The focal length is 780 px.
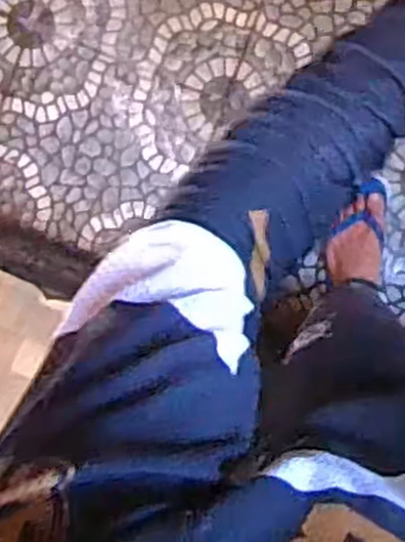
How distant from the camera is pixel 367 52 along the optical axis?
41.9cm

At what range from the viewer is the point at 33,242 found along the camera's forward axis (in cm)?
149.3

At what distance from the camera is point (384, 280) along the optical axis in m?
1.394

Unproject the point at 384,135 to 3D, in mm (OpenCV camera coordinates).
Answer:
(101, -75, 423)

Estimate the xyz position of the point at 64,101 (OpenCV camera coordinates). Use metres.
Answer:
(-0.256, -0.318, 1.456)

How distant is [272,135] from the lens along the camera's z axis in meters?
0.426

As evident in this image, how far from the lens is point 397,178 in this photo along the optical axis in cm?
135.9

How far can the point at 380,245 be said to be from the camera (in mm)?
1384

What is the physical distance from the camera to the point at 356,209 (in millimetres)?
1354

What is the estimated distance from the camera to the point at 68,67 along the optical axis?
1440mm

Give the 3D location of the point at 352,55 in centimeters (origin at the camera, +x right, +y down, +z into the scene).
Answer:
(8.4, -12.1, 42.1)

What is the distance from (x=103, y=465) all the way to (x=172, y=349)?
2.66 inches

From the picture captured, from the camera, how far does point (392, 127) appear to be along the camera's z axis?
1.387ft
